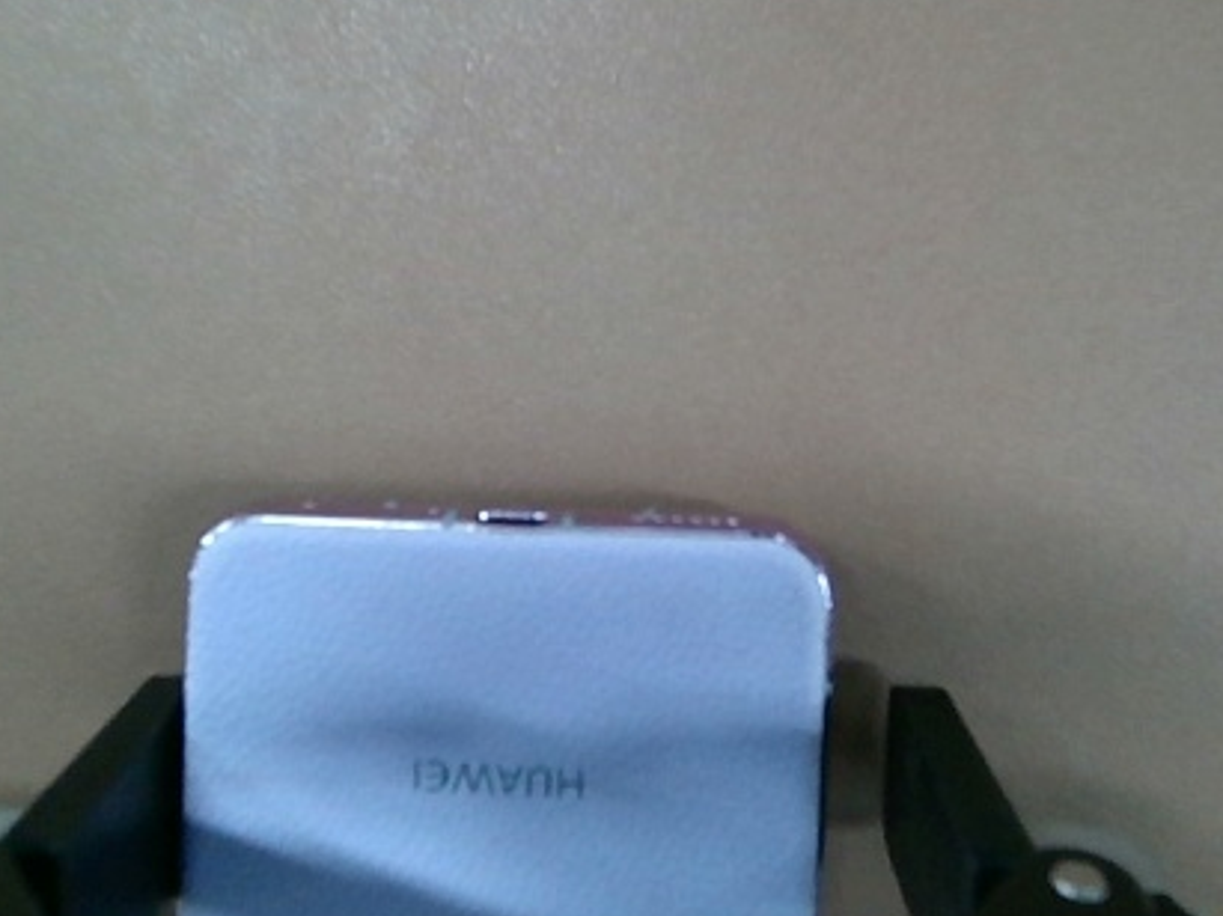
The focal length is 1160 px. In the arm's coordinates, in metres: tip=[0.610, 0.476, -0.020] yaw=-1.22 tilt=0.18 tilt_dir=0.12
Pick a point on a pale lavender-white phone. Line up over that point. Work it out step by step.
Pale lavender-white phone: at (507, 750)
Spot straight below the gripper: (559, 712)
Gap right in the picture ≈ -0.005 m
Gap up in the picture ≈ 0.006 m, ignoring height (the point only appears below the landing spot because of the viewpoint)
Picture right, in the arm's axes = (cos(yaw), sin(yaw)) = (cos(-1.22), sin(-1.22)) = (0.344, -0.939)
Picture up, in the arm's axes = (-sin(yaw), cos(yaw)) = (0.939, 0.344)
Move = gap right · picture right + gap up · picture up = -0.005 · (0.344, -0.939) + 0.006 · (0.939, 0.344) = (0.004, 0.007) m
Target = tip + move = (0.610, 0.476) + (0.004, 0.007) = (0.614, 0.483) m
Distance to move = √(0.004² + 0.007²) = 0.008 m
Lined up before the move (within 0.02 m)? 0.008 < 0.02, so yes
